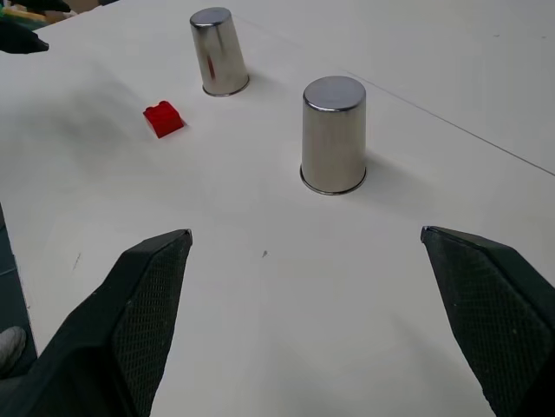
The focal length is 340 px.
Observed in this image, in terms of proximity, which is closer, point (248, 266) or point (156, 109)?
point (248, 266)

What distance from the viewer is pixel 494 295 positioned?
2.75 inches

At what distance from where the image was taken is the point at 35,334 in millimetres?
239

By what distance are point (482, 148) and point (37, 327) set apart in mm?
379

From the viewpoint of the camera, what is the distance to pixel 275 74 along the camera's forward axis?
1.337 ft

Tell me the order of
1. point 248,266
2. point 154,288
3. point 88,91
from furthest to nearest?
1. point 88,91
2. point 248,266
3. point 154,288

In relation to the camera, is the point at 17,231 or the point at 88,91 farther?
the point at 88,91

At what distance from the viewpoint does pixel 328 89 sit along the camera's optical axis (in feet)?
0.80

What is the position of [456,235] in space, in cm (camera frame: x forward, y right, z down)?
(8.8, 4.7, 0.7)

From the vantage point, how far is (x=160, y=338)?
76mm

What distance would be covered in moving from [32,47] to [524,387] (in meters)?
0.43

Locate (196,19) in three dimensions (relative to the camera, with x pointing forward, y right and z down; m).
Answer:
(0.352, -0.079, -0.195)

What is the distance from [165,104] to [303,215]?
203mm

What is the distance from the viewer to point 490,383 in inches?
2.79

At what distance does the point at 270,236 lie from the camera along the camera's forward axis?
0.861 feet

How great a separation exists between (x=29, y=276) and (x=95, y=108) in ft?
0.73

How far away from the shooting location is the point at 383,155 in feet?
0.99

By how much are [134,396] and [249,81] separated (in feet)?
1.28

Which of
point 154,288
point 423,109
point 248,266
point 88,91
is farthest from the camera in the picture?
point 88,91

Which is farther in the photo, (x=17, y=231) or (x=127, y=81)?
(x=127, y=81)

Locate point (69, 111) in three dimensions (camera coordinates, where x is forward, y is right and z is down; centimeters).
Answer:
(40.8, -24.5, -11.6)

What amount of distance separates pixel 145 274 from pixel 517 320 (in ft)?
0.24

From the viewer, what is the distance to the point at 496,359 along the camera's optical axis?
6.9cm
